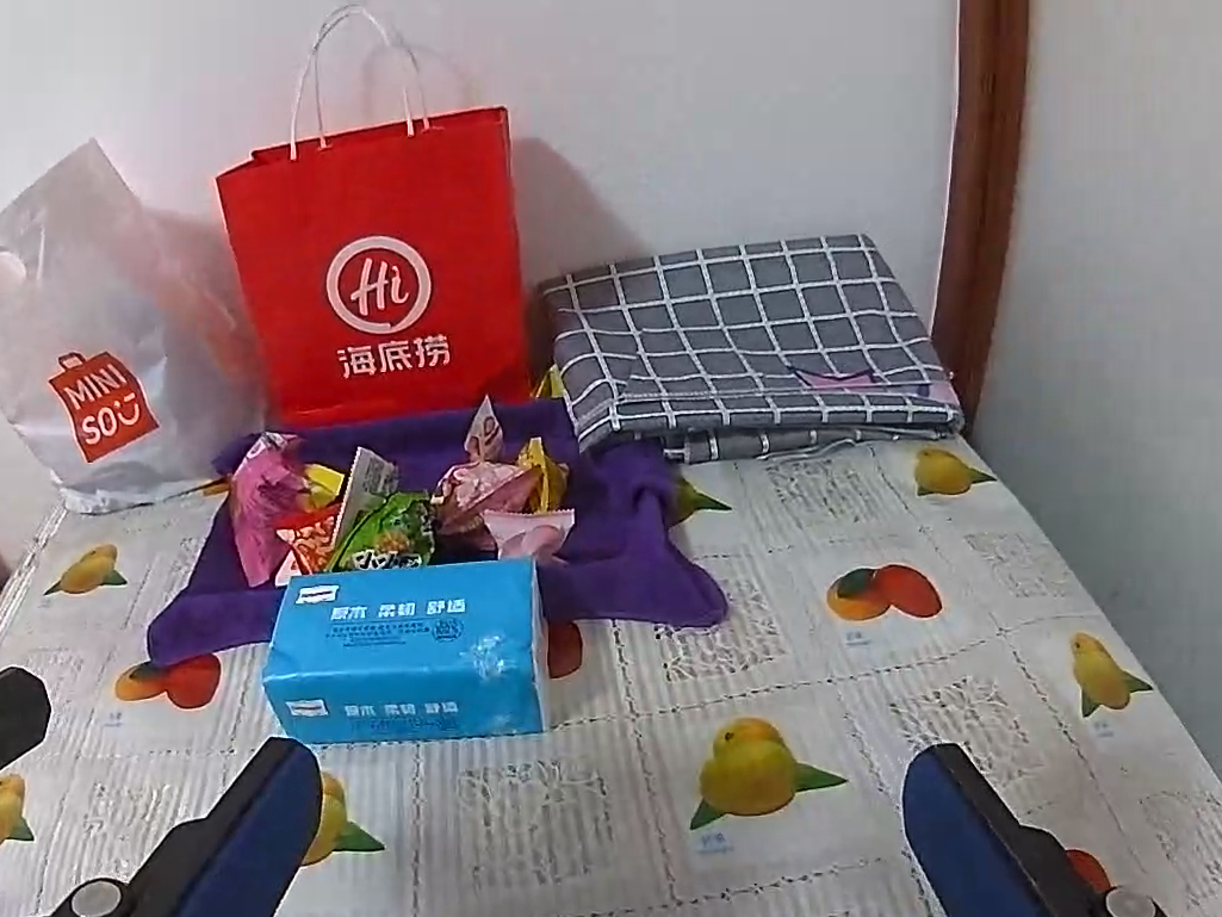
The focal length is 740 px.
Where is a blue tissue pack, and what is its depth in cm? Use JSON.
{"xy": [416, 654], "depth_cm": 37.2}
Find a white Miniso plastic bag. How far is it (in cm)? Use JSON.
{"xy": [111, 335], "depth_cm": 47.1}
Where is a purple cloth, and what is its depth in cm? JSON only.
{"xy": [621, 567], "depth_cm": 45.6}
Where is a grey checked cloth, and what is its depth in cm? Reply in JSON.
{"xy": [761, 346], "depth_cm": 63.6}
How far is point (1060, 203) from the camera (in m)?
0.552
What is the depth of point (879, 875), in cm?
32.1
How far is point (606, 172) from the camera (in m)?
0.623
